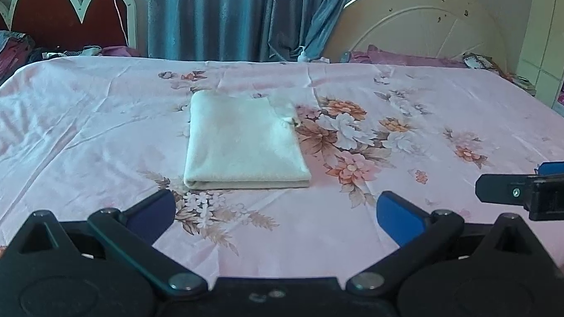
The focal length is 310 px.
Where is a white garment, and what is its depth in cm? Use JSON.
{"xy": [242, 144], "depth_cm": 50.4}
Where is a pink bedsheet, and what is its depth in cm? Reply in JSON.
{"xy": [76, 136], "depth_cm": 49.9}
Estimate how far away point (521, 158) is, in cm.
55.8
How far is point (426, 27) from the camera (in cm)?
209.7
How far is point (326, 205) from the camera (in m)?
0.422
